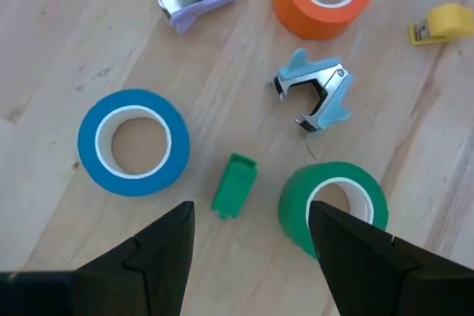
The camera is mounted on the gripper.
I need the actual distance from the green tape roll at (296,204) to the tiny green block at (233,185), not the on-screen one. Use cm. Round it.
I'd say 4 centimeters.
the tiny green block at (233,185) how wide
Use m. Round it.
Best guess: 0.02 meters.
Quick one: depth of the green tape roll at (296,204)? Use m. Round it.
0.17 meters.
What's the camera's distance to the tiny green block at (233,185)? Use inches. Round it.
The depth is 7 inches.
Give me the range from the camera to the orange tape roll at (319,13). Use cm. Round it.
18 centimeters.
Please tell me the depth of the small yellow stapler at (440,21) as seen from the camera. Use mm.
The small yellow stapler at (440,21) sits about 190 millimeters away.
